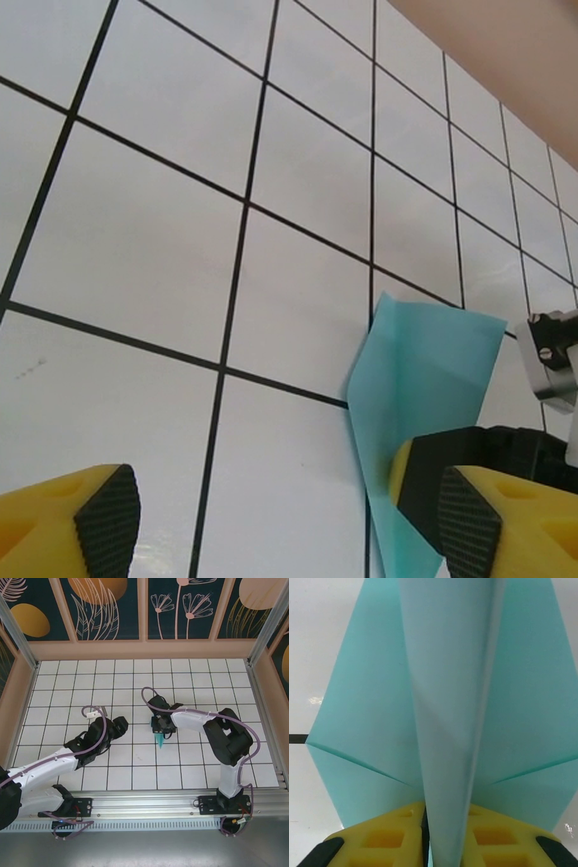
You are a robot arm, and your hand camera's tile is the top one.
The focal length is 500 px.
fingertip-to-plane near (417, 380) lateral offset	right: 81 millimetres
approach-axis distance from the fingertips to the plane near (417, 380)	186 millimetres
